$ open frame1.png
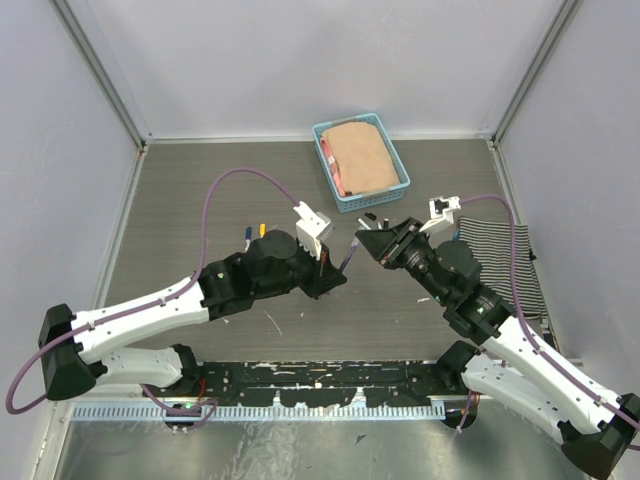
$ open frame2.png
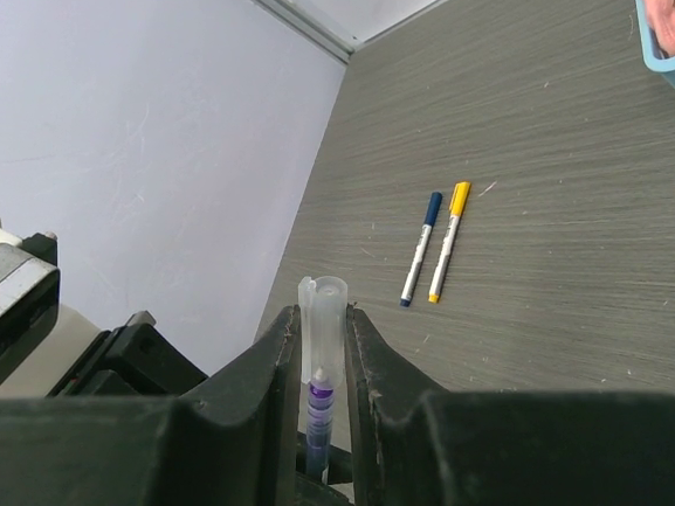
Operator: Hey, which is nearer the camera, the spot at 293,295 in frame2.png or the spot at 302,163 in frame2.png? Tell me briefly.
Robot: The spot at 293,295 in frame2.png is closest.
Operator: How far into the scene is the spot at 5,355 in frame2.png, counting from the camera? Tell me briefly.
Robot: Its depth is about 16cm.
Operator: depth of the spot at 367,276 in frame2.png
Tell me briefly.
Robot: Maybe 62cm.
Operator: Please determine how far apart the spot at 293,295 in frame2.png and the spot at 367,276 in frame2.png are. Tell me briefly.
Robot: Estimated: 19cm.
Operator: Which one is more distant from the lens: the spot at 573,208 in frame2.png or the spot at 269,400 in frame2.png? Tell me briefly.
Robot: The spot at 573,208 in frame2.png lies farther out.
